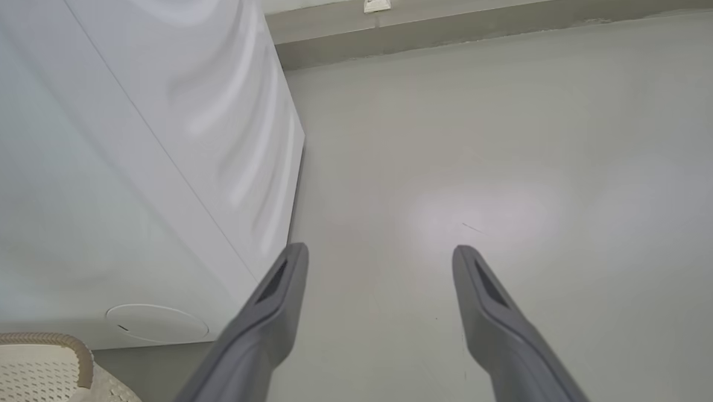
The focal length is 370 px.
- Tell me if the round filter cap at x=157, y=322 is beyond 30 cm from the camera. (yes/no)
= Yes
- Let me know whether the surface at x=270, y=12 is farther from the camera than 60 cm. (yes/no)
= Yes
- How far is the round filter cap at x=157, y=322 away from the surface at x=615, y=262 in cm?
= 53
- what is distance of the surface at x=615, y=262 to the camera
Measure in cm.
= 41
- Estimate the camera's range to the surface at x=337, y=104. Measure in cm.
= 77
